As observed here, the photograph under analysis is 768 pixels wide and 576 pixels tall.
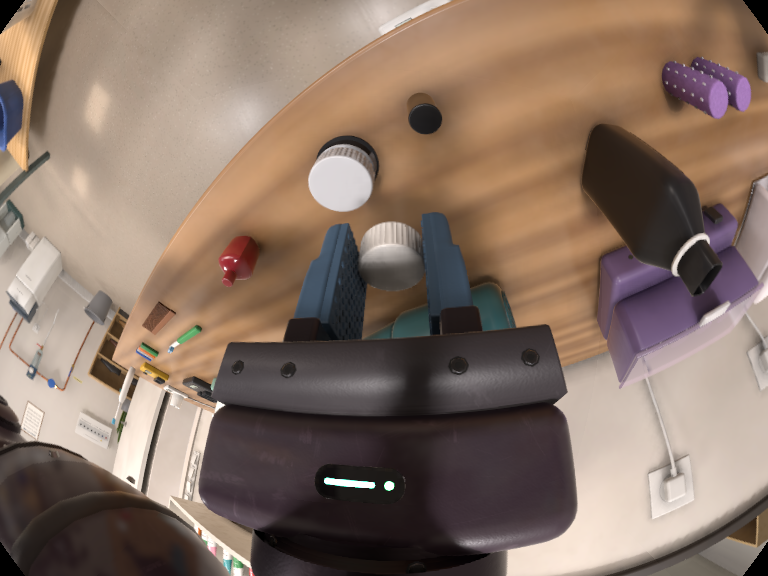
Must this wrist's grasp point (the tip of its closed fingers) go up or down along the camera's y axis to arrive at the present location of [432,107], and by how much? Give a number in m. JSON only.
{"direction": "up", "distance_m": 0.069}

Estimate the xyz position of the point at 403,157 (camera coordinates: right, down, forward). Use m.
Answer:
(0.013, -0.087, 0.170)

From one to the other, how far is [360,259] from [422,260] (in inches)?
1.06

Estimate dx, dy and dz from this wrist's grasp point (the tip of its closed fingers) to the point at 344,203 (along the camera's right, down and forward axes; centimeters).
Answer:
(-2.8, -3.4, 3.4)

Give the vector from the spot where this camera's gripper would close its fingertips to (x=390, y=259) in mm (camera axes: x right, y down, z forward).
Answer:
(-1, 6, -12)

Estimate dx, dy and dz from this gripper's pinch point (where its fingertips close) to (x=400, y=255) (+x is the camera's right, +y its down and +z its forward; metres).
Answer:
(0.003, 0.005, -0.014)

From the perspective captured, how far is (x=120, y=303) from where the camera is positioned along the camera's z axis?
1.884 metres

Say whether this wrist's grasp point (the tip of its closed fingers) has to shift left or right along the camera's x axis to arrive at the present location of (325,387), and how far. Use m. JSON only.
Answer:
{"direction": "left", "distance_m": 0.018}

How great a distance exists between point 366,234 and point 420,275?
1.22 inches

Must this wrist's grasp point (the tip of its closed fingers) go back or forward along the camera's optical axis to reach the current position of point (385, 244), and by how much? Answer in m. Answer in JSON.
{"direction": "back", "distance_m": 0.017}

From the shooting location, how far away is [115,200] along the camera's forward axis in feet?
3.344

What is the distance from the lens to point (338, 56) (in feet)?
2.153

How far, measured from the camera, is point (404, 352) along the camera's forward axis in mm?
66

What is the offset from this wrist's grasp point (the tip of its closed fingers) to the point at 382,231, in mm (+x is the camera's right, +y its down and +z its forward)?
(-4, -6, -11)

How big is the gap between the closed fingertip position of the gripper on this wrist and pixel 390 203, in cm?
8.2

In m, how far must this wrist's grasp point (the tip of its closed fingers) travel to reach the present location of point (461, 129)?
0.096

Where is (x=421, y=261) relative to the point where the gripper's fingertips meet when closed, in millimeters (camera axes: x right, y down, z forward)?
(12, 7, -12)

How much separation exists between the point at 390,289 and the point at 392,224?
3.2cm

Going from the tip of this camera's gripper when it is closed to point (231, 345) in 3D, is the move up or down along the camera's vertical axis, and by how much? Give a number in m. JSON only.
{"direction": "down", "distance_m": 0.036}

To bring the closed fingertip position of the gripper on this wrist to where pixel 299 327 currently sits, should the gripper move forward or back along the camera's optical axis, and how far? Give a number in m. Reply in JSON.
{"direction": "back", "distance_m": 0.047}
